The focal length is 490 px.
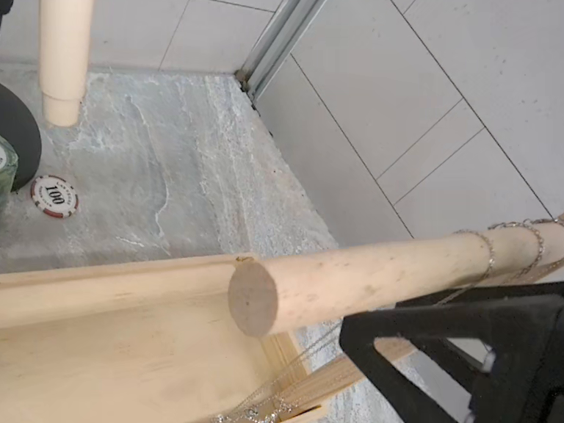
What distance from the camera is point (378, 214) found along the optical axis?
661mm

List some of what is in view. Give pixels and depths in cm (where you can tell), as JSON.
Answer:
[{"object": "long bar", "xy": [366, 270], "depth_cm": 17.1}, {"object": "necklace", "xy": [492, 255]}]

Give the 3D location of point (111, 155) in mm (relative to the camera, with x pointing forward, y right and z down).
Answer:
(459, -161, -48)

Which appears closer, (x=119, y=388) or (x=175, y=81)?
(x=119, y=388)

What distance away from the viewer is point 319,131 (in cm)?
70.2

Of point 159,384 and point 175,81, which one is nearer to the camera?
point 159,384

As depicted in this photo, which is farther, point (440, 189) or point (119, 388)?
point (440, 189)

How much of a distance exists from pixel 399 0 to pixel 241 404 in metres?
0.460

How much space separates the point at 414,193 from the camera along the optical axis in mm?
636

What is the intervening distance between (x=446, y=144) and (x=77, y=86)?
1.389 feet

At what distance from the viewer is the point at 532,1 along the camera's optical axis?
1.851 ft

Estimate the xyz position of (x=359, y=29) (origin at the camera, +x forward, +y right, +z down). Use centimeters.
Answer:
(66.4, 8.1, -19.1)

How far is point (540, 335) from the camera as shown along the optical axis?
154 millimetres

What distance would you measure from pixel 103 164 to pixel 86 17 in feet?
0.543

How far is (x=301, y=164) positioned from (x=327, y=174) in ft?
0.136

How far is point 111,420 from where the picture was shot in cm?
30.9

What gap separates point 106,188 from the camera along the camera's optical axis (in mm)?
431

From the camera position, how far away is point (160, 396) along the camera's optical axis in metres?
0.344
